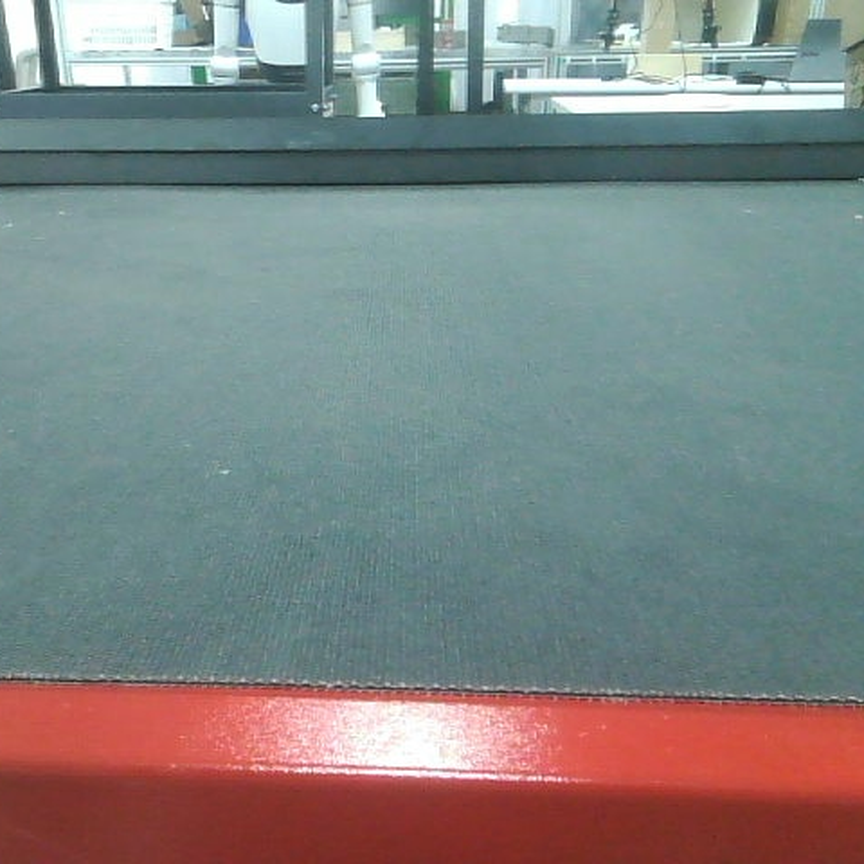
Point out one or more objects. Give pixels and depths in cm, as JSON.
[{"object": "dark grey stacked boards", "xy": [715, 144], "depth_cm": 105.1}, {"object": "dark grey carpet mat", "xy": [648, 438], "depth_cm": 42.9}, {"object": "dark metal frame rack", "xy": [315, 99], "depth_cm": 181.1}]
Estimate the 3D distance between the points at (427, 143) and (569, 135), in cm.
16.7
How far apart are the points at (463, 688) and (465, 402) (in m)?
0.23
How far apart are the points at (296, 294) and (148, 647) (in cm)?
42.8
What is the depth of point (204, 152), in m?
1.09
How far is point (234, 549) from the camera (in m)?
0.35
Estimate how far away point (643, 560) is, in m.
0.33
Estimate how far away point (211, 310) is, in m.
0.65
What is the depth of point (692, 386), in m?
0.48
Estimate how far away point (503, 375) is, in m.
0.51
